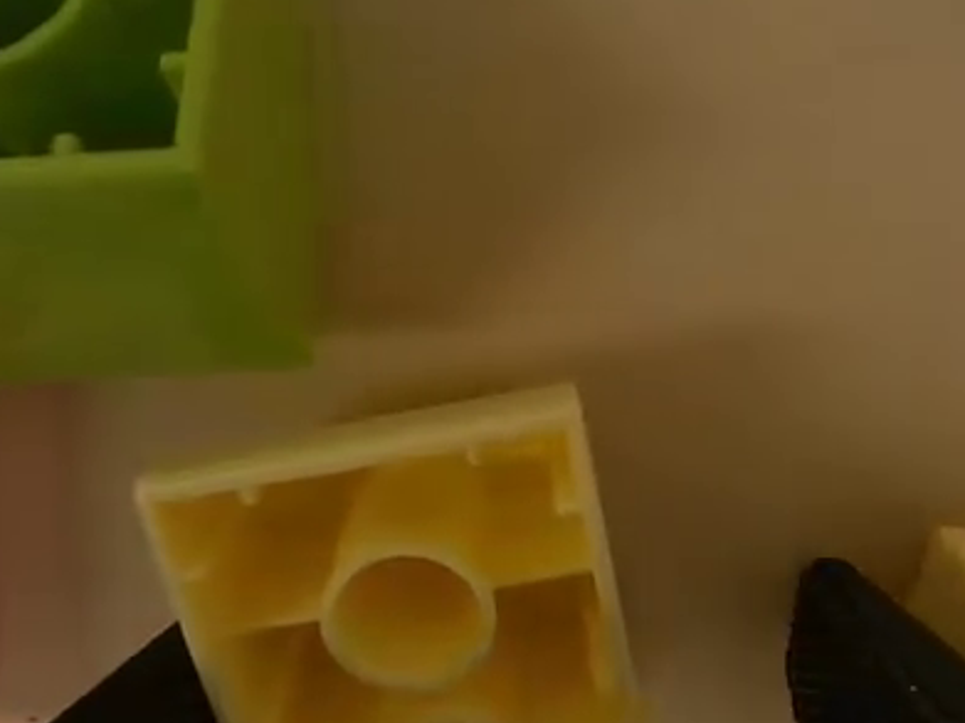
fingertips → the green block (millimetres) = 65
